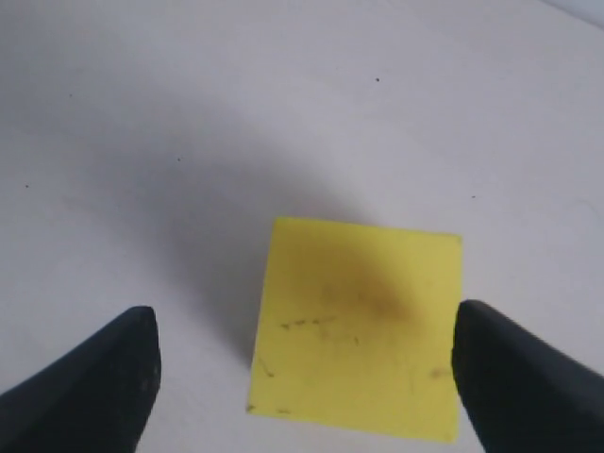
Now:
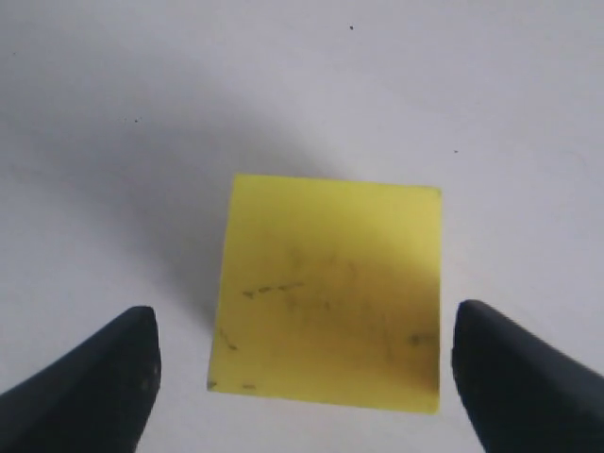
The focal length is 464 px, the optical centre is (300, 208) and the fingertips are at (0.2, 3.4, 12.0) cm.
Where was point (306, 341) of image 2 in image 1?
[337, 372]
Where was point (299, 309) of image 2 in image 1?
[331, 342]
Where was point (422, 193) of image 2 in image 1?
[444, 240]
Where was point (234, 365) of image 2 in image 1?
[271, 391]
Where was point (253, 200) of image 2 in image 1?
[291, 242]
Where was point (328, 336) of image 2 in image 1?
[357, 368]
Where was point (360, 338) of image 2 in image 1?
[386, 371]
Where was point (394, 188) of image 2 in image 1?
[419, 234]
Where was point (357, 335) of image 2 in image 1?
[382, 368]
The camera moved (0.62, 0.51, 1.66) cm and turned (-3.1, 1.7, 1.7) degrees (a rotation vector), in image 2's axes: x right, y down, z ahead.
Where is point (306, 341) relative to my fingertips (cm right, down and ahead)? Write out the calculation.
Match in image 1: (337, 372)
Lens distortion: small
With the camera's turn undone = (337, 372) rotated by (3.1, -1.7, -1.7) degrees = (327, 343)
Disparity in x = 327 - 306 = 21 px
Pixels from centre = 327 - 300 = 27 px
Depth = (focal length * move right - pixels from centre * move ahead) / disparity = (464 * 0.62 - 27 * 1.66) / 21 = (287.68 - 44.82) / 21 = 242.86 / 21 = 11.6 cm
Right of the camera = (x - centre x) * depth / focal length = (306 - 300) * 11.6 / 464 = 0.1 cm
Down from the camera = (y - centre y) * depth / focal length = (341 - 208) * 11.6 / 464 = 3.3 cm
From the fingertips = (right, down, depth) - fingertips = (0.1, 3.3, 11.6) - (0.2, 3.4, 12.0) = (-0.1, -0.1, -0.4) cm
If I closed now, would that point be between the fingertips? yes
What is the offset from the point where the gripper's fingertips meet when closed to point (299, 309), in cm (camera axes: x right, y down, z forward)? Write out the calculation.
Match in image 1: (331, 342)
Lens distortion: small
With the camera's turn undone = (331, 342) rotated by (3.1, -1.7, -1.7) degrees = (320, 314)
Disparity in x = 320 - 299 = 21 px
Pixels from centre = 320 - 300 = 20 px
Depth = (focal length * move right - pixels from centre * move ahead) / disparity = (464 * 0.62 - 20 * 1.66) / 21 = (287.68 - 33.2) / 21 = 254.48 / 21 = 12.1 cm
Right of the camera = (x - centre x) * depth / focal length = (299 - 300) * 12.1 / 464 = 0.0 cm
Down from the camera = (y - centre y) * depth / focal length = (309 - 208) * 12.1 / 464 = 2.6 cm
From the fingertips = (right, down, depth) - fingertips = (0.0, 2.6, 12.1) - (0.2, 3.4, 12.0) = (-0.2, -0.8, 0.1) cm
If I closed now, would that point be between the fingertips? yes
